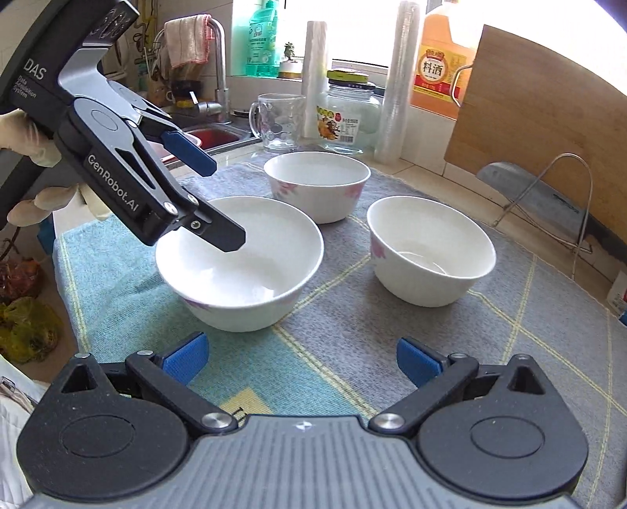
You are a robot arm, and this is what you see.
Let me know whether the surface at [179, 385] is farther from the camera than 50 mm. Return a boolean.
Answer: true
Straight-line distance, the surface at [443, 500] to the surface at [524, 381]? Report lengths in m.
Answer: 0.056 m
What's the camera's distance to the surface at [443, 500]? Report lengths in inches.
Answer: 1.2 in
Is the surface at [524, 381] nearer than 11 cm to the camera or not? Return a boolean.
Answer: true
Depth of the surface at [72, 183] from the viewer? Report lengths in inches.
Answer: 5.3 in
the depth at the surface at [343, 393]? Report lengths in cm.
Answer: 16.9 cm
